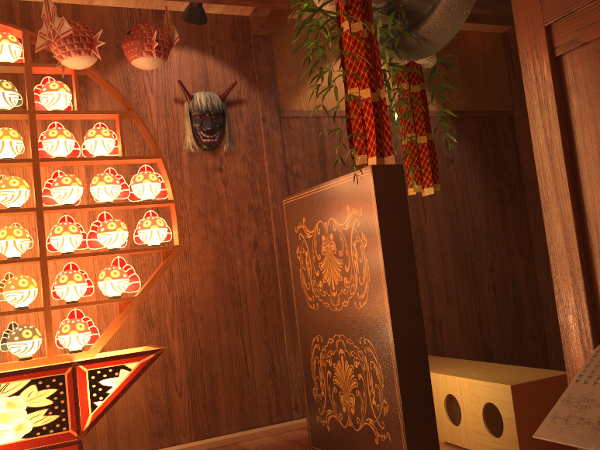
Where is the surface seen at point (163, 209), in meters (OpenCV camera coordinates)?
(-0.78, -0.09, 3.95)

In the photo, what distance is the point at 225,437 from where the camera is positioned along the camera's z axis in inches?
152

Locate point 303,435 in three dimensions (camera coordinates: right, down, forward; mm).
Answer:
(21, 1164, 3816)

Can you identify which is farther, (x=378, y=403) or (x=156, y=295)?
(x=156, y=295)

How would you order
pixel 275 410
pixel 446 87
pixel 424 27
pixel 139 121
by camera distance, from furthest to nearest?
pixel 275 410, pixel 446 87, pixel 139 121, pixel 424 27

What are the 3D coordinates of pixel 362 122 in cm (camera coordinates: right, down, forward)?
(26, -44, 289)

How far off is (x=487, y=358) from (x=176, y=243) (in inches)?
96.9

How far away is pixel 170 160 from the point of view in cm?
401

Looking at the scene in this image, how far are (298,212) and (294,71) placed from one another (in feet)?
4.98

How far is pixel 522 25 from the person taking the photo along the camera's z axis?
81.9 inches

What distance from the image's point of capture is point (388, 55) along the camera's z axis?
289cm

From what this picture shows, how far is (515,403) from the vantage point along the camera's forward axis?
271cm

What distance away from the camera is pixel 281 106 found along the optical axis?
431 cm

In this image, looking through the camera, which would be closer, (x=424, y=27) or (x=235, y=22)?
(x=424, y=27)

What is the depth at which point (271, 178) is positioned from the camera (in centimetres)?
422

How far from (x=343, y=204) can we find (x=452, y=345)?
217 centimetres

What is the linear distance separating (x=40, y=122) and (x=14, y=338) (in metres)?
1.29

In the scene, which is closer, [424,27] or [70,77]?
[424,27]

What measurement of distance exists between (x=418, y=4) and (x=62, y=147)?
1.70 m

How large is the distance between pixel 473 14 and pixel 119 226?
7.74 feet

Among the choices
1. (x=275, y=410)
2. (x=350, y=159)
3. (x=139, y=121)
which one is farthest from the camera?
(x=350, y=159)

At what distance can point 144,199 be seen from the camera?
10.9 ft

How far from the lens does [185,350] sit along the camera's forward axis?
12.8ft
